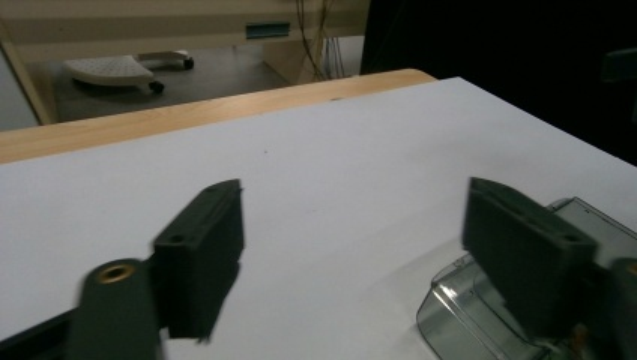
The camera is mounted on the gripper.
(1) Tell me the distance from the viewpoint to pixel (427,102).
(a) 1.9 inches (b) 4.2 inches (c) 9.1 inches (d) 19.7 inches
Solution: (d)
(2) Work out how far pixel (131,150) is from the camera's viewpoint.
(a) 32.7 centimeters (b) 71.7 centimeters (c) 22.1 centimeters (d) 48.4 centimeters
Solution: (a)
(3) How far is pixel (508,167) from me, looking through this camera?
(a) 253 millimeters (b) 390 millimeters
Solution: (b)
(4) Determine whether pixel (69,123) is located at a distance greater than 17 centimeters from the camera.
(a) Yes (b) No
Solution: (a)
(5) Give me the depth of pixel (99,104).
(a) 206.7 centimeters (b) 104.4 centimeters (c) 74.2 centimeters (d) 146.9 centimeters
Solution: (d)
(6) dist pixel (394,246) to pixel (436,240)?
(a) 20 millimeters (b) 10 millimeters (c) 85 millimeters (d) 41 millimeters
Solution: (d)
